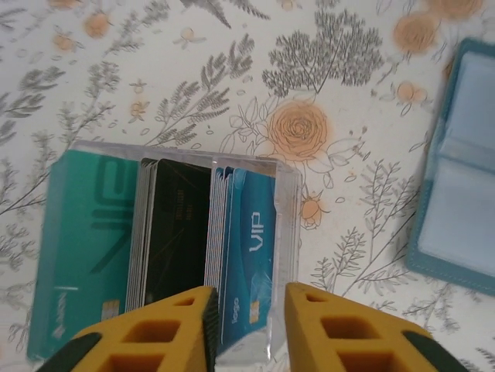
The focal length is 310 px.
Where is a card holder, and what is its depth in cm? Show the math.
Location: (452, 235)
Opposite edges: (450, 77), (450, 281)
Size in the image = 281 - 77 = 204 px
Real size ≈ 13.2 cm
Distance = focal length * real size / size in the image = 310 * 13.2 / 204 = 20.1 cm
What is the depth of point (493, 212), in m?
0.19
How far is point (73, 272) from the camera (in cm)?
13.4
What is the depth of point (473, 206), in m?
0.19
